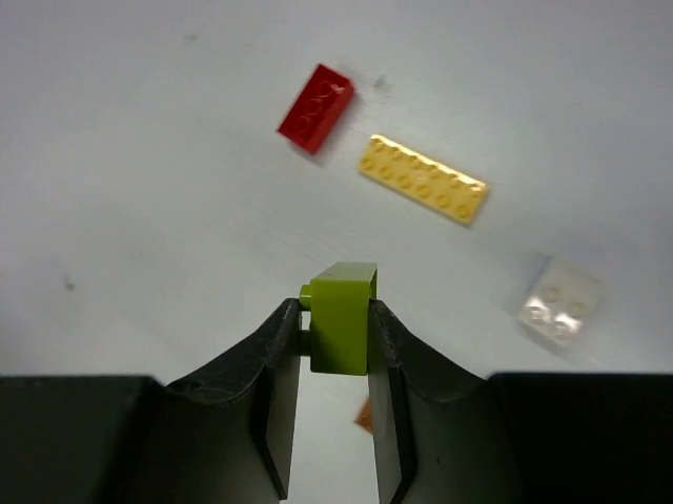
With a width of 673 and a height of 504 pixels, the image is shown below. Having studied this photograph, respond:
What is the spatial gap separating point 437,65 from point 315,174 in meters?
0.125

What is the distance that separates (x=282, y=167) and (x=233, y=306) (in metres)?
0.126

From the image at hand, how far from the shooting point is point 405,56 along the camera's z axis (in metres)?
0.322

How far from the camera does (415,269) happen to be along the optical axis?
0.309m

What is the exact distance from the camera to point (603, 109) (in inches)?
10.83

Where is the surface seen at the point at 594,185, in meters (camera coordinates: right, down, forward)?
(0.175, -0.043, 0.274)

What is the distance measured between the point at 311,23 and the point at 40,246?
364 mm

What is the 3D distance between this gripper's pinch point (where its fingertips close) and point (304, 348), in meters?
0.019

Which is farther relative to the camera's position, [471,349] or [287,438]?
[471,349]

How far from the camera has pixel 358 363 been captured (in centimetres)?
13.6

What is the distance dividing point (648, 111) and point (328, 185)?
22.3 cm

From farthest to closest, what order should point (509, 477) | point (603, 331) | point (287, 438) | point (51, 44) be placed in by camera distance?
point (51, 44)
point (603, 331)
point (287, 438)
point (509, 477)

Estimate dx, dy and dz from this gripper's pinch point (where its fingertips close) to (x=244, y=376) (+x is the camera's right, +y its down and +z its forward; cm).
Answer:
(-1.7, 0.4, -6.9)

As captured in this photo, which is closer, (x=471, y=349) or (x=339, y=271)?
(x=339, y=271)

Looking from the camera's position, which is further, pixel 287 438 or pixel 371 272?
pixel 371 272

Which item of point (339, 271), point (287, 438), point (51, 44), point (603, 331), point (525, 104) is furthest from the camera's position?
point (51, 44)

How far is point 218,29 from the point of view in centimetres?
38.2

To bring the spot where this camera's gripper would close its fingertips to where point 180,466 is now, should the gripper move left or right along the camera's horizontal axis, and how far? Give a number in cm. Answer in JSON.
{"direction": "left", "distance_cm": 1.7}

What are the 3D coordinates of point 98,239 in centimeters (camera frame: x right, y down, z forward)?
(-23.6, -1.0, 41.5)

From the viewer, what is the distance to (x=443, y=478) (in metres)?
0.051

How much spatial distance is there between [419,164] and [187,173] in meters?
0.212

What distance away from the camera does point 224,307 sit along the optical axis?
1.185 ft

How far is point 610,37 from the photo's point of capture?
0.906ft

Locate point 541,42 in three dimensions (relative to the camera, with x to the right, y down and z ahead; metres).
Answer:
(0.147, -0.147, 0.290)

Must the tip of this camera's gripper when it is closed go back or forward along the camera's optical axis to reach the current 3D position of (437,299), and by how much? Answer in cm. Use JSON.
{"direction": "forward", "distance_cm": 15.4}

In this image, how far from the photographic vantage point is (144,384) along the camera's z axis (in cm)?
3.8

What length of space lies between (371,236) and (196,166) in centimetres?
17.9
